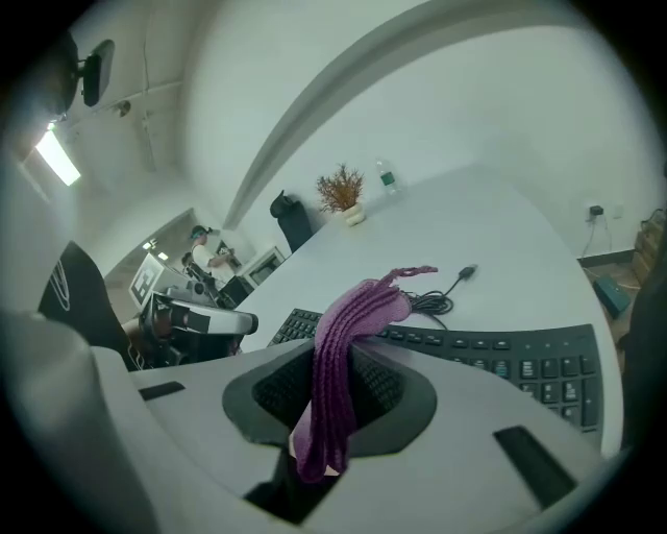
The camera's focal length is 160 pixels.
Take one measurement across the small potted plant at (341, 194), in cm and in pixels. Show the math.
Real size ≈ 16.8 cm
Endpoints: (321, 195), (360, 194)
Size in the image = √((360 - 321)² + (195 - 194)²) = 39 px
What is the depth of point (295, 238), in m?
1.36
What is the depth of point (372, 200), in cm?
92.9
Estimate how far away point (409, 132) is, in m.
0.59
